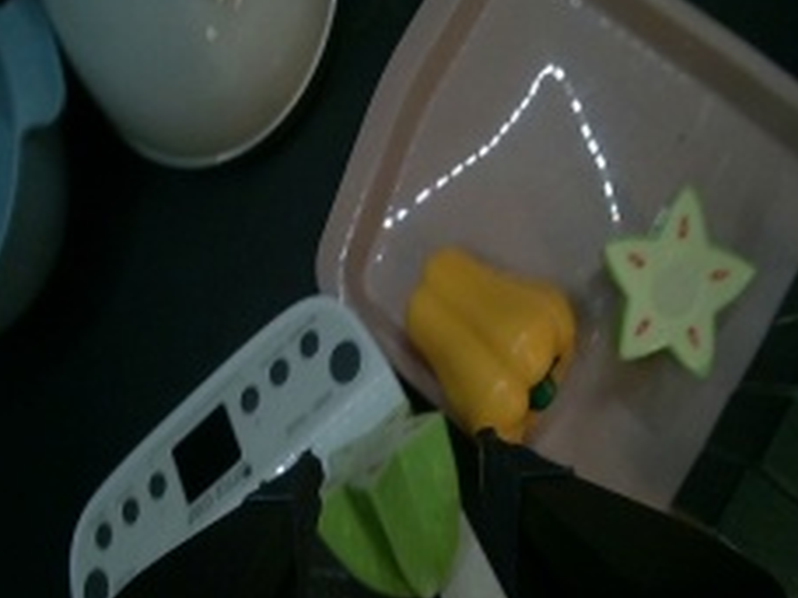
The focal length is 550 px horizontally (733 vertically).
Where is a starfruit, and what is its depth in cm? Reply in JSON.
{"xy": [673, 278], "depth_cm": 19.0}
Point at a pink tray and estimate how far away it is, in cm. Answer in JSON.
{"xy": [526, 127], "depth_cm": 22.6}
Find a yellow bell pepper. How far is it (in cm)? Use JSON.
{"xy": [495, 340], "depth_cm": 18.7}
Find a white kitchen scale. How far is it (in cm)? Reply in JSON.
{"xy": [215, 459], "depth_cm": 21.1}
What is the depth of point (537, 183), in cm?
22.5
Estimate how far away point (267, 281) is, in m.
0.242
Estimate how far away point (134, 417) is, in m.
0.252
